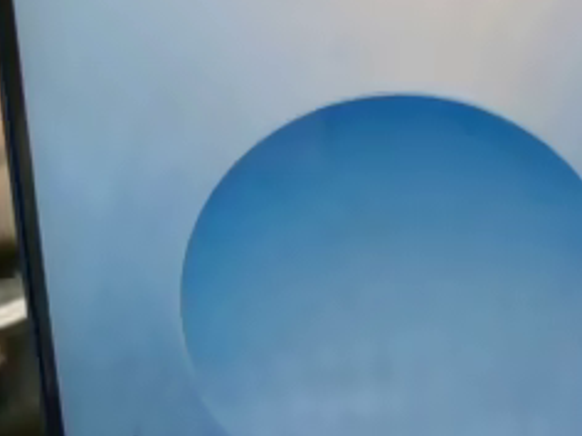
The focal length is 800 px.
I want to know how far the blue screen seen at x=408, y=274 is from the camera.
The range from the camera to the blue screen seen at x=408, y=274 is 76 mm.
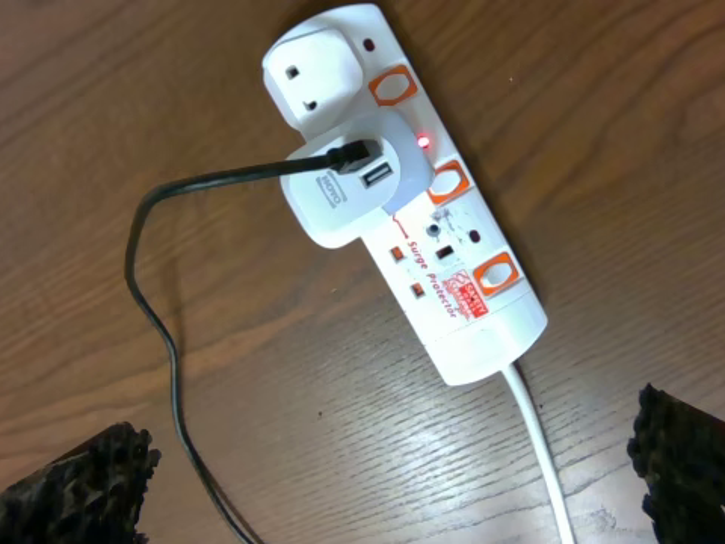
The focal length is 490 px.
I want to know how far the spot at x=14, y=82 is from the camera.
The range from the camera to the spot at x=14, y=82 is 311 mm.
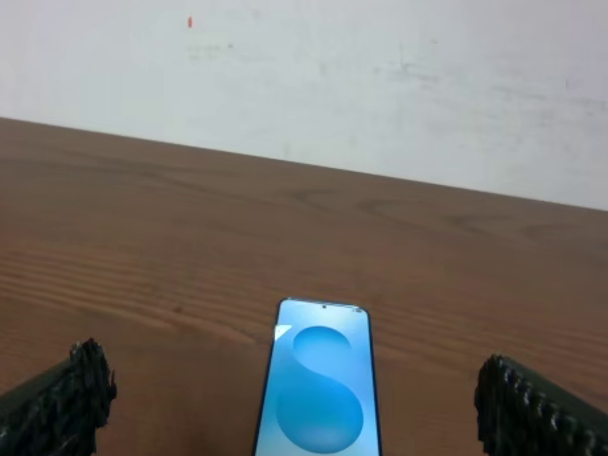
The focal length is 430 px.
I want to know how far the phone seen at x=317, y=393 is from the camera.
The range from the camera to the phone seen at x=317, y=393 is 281 mm.
